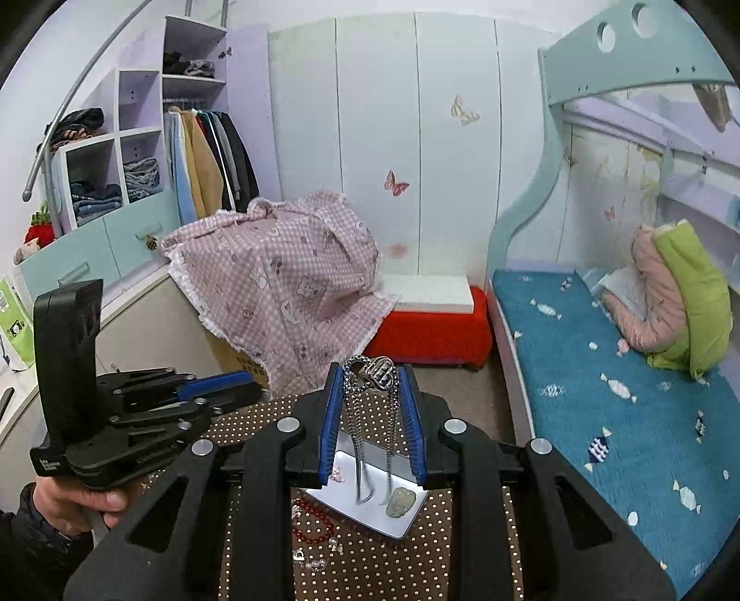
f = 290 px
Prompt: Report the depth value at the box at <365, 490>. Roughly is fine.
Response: roughly 12 inches

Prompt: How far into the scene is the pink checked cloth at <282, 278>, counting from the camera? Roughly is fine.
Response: roughly 34 inches

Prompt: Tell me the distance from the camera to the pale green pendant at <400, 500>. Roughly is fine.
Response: roughly 11 inches

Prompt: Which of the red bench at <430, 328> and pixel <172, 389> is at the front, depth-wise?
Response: pixel <172, 389>

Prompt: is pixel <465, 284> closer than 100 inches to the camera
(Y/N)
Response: Y

